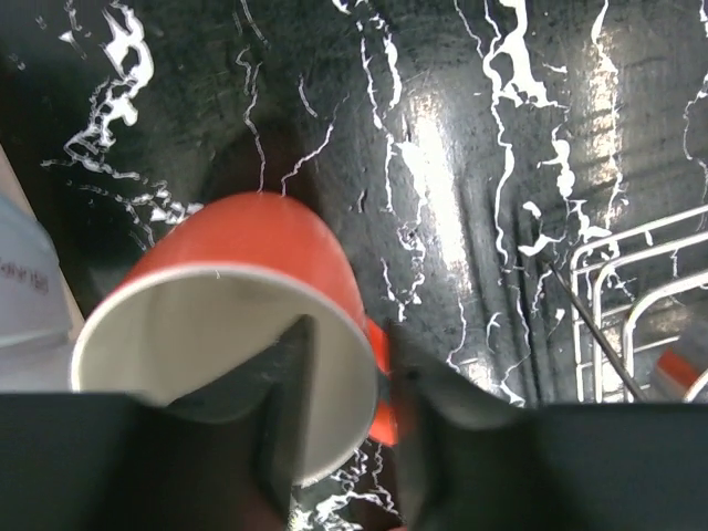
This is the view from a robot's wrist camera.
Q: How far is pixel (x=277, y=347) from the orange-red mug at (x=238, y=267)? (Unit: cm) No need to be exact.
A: 2 cm
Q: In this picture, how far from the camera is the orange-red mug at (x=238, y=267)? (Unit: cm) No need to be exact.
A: 10 cm
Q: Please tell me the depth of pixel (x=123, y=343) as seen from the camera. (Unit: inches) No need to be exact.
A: 5 in
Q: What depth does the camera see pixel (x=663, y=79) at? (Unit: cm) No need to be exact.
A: 19 cm
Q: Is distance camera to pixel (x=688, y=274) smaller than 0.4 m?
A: yes
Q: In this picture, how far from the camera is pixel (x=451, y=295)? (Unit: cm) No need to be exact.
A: 23 cm
